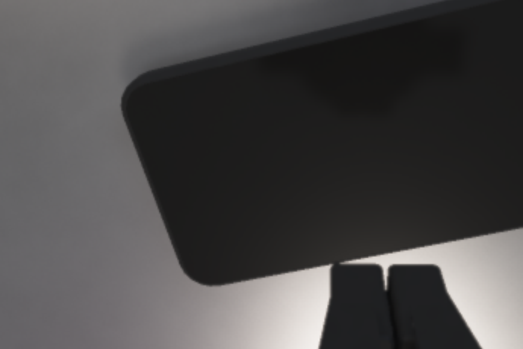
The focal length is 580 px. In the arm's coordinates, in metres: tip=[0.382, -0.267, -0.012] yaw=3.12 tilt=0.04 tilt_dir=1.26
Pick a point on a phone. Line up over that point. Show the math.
Phone: pixel (410, 126)
Where the gripper would land: (371, 166)
Error right in the picture ≈ 0.011 m
Error up in the picture ≈ 0.012 m
Picture right, in the arm's axes = (cos(yaw), sin(yaw)) = (cos(3.12), sin(3.12)) = (-1.000, 0.022)
Picture up, in the arm's axes = (-sin(yaw), cos(yaw)) = (-0.022, -1.000)
Move = error right × picture right + error up × picture up = 0.011 × (-1.000, 0.022) + 0.012 × (-0.022, -1.000) = (-0.011, -0.012) m
Target = tip + move = (0.382, -0.267) + (-0.011, -0.012) = (0.371, -0.279) m
Length of the move = √((-0.011)² + (-0.012)²) = 0.016 m
Lined up before moving (within 0.02 m)? 0.016 < 0.02, so yes
